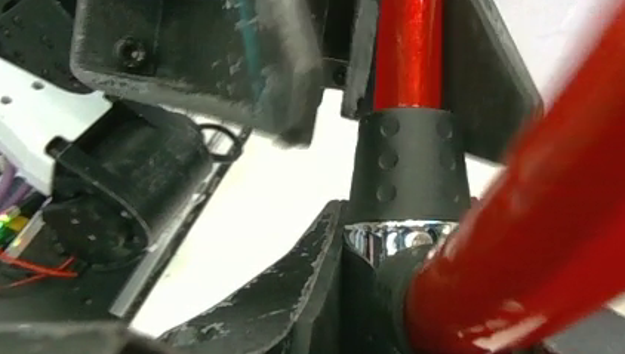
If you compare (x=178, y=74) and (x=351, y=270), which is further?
(x=178, y=74)

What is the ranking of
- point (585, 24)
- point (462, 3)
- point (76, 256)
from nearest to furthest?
1. point (462, 3)
2. point (76, 256)
3. point (585, 24)

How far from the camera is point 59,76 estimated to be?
0.964 ft

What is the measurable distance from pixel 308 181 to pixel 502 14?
245mm

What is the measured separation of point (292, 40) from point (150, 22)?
57mm

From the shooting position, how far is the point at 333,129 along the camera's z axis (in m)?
0.62

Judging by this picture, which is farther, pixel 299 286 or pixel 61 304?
pixel 61 304

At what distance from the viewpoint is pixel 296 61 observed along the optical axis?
0.10 m

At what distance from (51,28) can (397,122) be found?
0.20 meters

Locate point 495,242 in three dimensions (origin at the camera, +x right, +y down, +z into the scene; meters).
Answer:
(0.017, 0.006, 0.059)

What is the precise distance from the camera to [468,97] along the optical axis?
0.415 ft

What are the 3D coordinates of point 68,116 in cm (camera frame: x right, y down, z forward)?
(-13.5, -3.5, 38.9)

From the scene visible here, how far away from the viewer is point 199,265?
52.3 centimetres

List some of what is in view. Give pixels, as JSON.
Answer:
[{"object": "chrome ring", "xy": [400, 239]}]

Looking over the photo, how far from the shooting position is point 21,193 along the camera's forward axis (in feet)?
1.67

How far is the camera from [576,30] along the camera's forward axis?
1.872 ft

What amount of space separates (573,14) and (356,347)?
0.54 metres

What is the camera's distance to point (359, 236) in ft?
0.36
